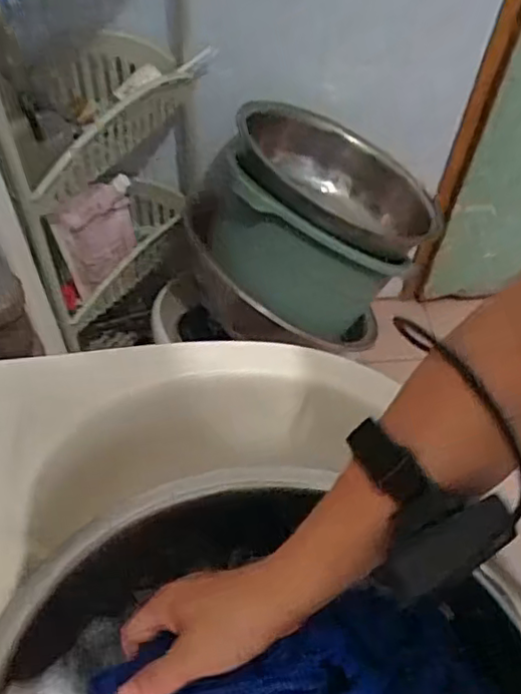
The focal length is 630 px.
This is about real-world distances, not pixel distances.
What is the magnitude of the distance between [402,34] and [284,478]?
4.129ft

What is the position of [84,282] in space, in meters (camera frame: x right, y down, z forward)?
(-0.347, -0.112, 1.272)

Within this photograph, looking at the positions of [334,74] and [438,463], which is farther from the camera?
[334,74]

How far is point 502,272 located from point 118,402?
139.6 cm

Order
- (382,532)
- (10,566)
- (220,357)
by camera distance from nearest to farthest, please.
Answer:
1. (382,532)
2. (10,566)
3. (220,357)

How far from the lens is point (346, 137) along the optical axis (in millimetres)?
1340

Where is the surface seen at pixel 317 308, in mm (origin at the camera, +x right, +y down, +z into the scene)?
(98, -53, 1142)

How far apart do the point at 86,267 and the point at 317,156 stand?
48.8 centimetres

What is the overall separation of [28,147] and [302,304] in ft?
1.590

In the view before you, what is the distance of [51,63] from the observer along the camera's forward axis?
115.3cm

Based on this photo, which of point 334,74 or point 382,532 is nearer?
point 382,532

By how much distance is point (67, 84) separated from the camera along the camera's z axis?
48.52 inches

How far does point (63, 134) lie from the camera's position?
1026 mm

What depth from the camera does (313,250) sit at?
107.4 cm

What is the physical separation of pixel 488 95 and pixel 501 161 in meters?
0.155

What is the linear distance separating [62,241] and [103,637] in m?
0.839

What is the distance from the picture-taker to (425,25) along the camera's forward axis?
1.478 meters

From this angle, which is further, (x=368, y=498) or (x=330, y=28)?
(x=330, y=28)

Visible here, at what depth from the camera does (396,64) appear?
1534 mm

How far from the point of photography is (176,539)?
1.554 feet

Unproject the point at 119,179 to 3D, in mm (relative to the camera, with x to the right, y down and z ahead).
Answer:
(-250, -278, 1181)

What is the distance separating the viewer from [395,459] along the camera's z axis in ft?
1.169

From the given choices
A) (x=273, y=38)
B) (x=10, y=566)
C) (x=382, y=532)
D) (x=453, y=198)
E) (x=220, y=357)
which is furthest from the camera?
(x=453, y=198)
